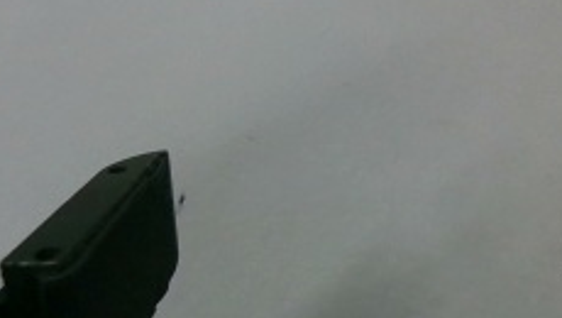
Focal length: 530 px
Q: How much depth separates the point at column 316, row 125 from the point at column 64, row 45? Give it in millimetres. Number only.
A: 37
Q: depth from camera for the point at column 516, row 152
Give it in millimetres. Number only.
A: 153
Q: Depth-wise, which is further back, the point at column 343, row 167 or the point at column 23, row 128?
A: point at column 23, row 128
Q: Distance of the point at column 541, row 160 from the lens? Give it in millimetres. Number only.
A: 150
Q: Please tell me the depth of the point at column 316, row 111 as seen from the camera. Give it in millimetres. Number only.
A: 173
